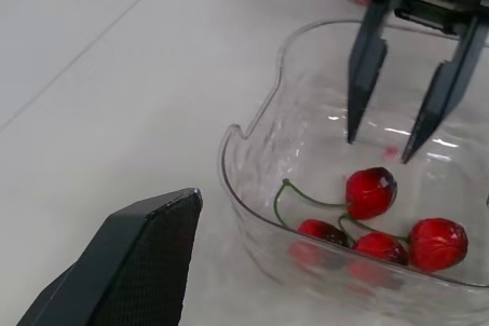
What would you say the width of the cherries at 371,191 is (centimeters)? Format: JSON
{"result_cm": 3}
